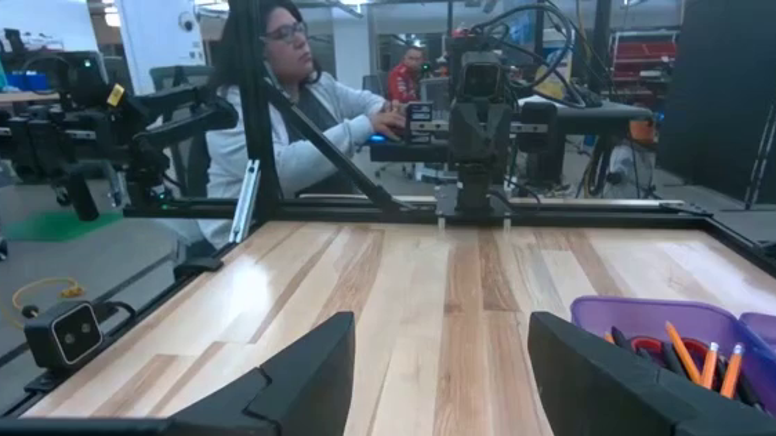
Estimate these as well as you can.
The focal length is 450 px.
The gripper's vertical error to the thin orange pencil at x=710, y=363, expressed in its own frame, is 0.147 metres down.
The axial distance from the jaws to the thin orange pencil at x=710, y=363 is 0.198 metres.
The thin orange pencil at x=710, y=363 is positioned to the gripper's right.
